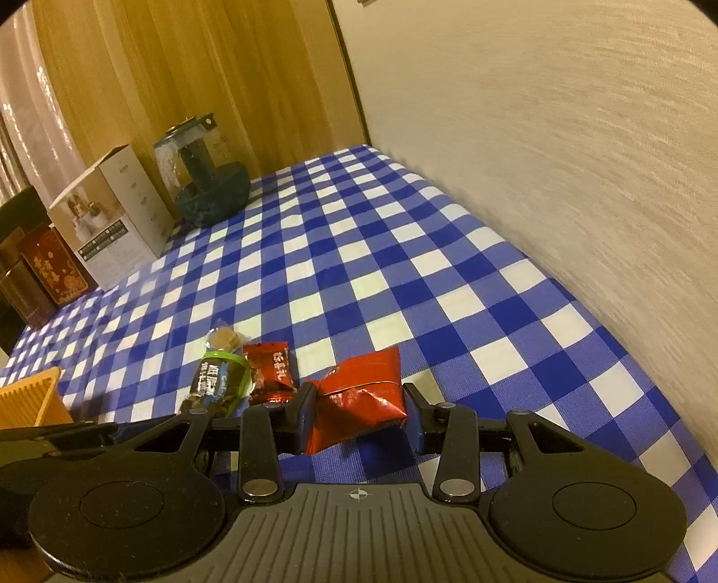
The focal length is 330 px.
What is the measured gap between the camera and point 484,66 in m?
0.187

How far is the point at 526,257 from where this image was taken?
0.241m

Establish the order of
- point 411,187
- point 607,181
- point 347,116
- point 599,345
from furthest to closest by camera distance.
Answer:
point 347,116 > point 411,187 > point 599,345 > point 607,181

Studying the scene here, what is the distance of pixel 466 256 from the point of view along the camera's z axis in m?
0.263

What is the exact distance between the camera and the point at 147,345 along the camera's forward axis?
0.297 metres

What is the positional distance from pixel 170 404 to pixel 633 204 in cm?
33.9

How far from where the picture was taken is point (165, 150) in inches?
14.77

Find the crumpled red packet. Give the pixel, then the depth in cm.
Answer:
(361, 395), 13.1 cm

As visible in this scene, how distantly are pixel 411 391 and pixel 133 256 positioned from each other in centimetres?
48.8

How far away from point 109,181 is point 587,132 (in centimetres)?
53.2

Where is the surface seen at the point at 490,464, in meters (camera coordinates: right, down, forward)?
(0.062, 0.073, 0.137)

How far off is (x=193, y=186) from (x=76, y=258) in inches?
10.93

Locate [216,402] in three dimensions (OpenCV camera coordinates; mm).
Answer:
(-93, 60, 202)

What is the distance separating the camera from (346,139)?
0.552 metres

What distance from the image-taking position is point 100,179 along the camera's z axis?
0.339 meters

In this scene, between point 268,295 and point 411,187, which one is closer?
point 268,295

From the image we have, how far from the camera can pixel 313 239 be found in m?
0.348

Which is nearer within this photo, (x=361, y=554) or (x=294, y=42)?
(x=361, y=554)
